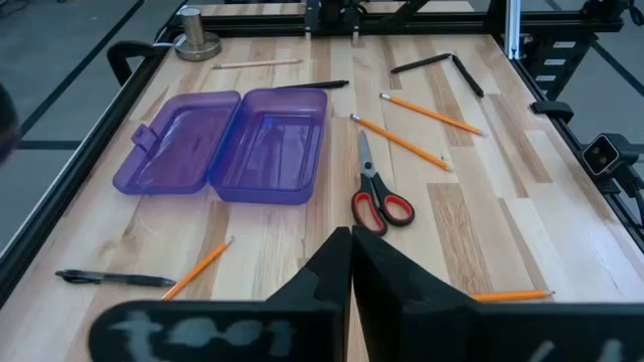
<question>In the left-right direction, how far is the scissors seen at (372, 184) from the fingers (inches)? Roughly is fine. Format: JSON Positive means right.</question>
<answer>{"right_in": 2}</answer>
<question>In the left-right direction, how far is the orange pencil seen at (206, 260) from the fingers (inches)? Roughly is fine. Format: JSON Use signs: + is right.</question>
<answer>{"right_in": -6}</answer>
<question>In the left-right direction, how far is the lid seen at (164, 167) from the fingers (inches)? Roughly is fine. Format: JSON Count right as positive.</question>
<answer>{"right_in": -10}</answer>
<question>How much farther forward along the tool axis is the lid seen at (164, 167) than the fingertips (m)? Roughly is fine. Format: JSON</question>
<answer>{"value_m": 0.36}</answer>
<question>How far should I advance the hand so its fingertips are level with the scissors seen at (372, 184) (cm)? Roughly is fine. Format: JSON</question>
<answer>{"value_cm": 32}</answer>
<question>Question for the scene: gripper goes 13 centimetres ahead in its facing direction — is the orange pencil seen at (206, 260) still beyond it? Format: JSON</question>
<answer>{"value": true}</answer>
